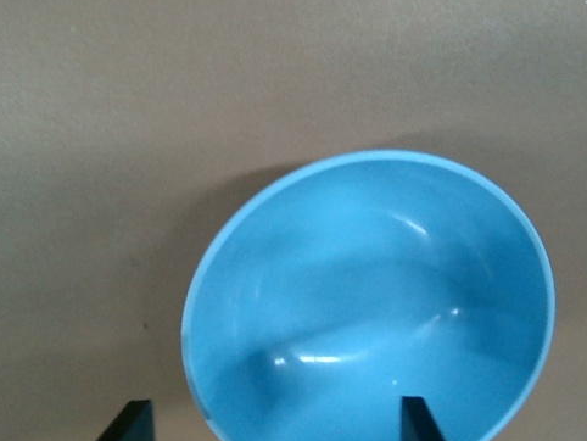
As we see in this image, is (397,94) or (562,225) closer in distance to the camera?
(397,94)

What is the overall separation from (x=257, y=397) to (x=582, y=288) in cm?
17.2

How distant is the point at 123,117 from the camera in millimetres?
199

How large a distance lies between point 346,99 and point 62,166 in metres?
0.123

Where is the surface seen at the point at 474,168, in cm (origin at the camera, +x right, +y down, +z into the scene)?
(8.3, -2.4, 21.5)

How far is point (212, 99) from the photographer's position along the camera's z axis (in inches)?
7.85

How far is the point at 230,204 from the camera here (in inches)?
8.32

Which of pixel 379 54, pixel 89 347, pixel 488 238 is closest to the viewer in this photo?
pixel 488 238

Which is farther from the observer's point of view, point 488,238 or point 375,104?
point 375,104

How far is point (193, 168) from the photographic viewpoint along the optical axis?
0.675 ft

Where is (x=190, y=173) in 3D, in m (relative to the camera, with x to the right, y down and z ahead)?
(-0.044, -0.020, 0.206)

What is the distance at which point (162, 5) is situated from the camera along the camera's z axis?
19.0cm

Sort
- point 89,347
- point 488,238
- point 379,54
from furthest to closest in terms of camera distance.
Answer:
1. point 89,347
2. point 379,54
3. point 488,238

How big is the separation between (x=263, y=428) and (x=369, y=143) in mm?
129

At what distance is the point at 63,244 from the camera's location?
8.26 inches

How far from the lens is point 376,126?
207 millimetres

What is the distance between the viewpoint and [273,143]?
206mm

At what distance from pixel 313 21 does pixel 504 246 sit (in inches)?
4.63

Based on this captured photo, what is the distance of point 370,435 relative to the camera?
0.203 m

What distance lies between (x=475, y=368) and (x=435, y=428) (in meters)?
0.081

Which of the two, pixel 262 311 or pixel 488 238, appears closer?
pixel 488 238

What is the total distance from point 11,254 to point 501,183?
0.224 m

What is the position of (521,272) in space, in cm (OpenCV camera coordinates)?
(8.6, 1.9, 17.3)
